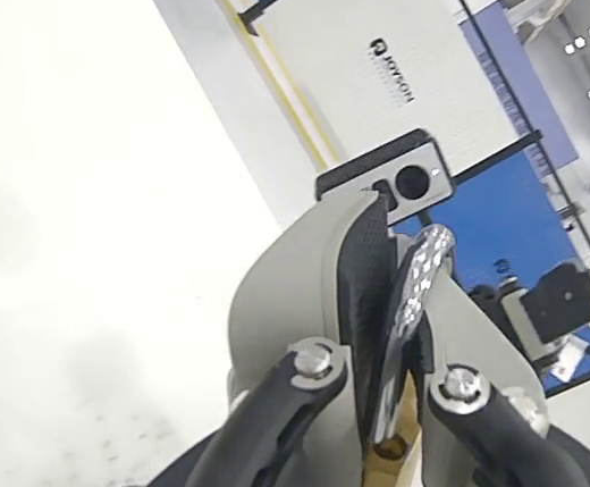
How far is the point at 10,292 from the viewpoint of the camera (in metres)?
0.369

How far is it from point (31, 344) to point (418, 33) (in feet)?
9.780

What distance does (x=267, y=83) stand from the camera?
3182 millimetres

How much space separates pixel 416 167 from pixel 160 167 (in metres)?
0.363

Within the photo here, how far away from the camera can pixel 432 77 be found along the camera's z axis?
298.4cm

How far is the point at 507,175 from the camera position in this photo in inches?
116.84

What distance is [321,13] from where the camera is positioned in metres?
3.105

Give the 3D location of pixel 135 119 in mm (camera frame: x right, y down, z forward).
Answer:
(-155, -122, 573)

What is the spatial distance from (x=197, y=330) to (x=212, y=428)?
0.087m

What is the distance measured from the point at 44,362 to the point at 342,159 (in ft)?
10.000

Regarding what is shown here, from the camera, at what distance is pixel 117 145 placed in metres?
0.528

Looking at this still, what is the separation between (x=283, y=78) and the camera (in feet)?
10.986

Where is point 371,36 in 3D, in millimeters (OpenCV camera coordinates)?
(427, -1168, 3046)

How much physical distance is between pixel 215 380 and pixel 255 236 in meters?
0.224

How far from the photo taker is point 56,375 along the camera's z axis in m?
0.366

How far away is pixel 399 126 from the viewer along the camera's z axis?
3131 millimetres

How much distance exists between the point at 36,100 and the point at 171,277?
176 mm

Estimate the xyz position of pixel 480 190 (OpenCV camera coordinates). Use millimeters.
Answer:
(1075, -314, 3050)
